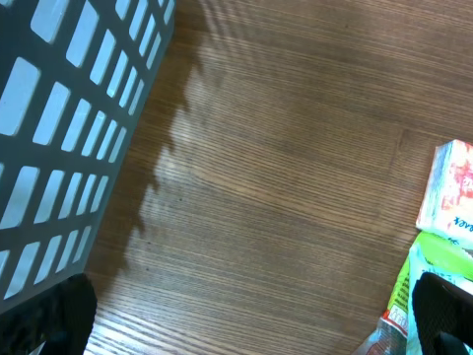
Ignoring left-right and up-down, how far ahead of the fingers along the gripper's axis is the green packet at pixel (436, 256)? Still 133 mm.
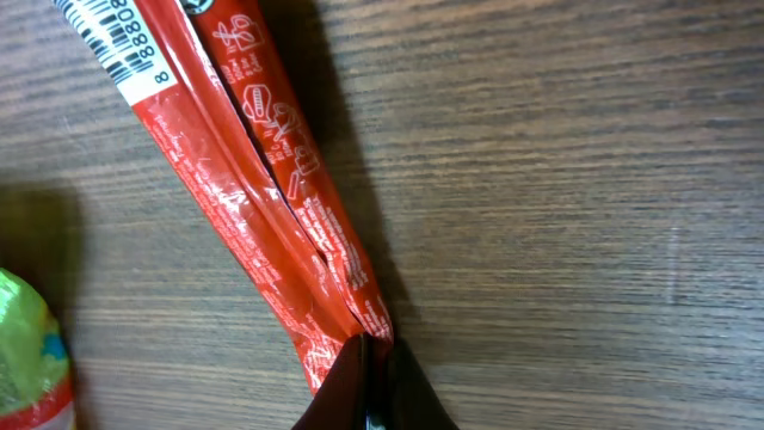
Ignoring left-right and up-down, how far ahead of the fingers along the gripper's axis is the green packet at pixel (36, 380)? Still 20 mm.
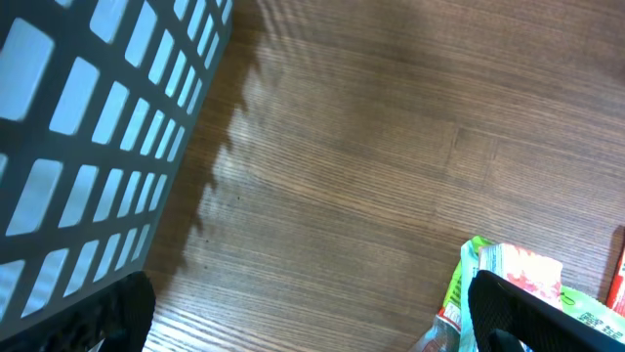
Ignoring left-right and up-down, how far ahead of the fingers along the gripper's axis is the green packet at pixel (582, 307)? Still 110 mm.
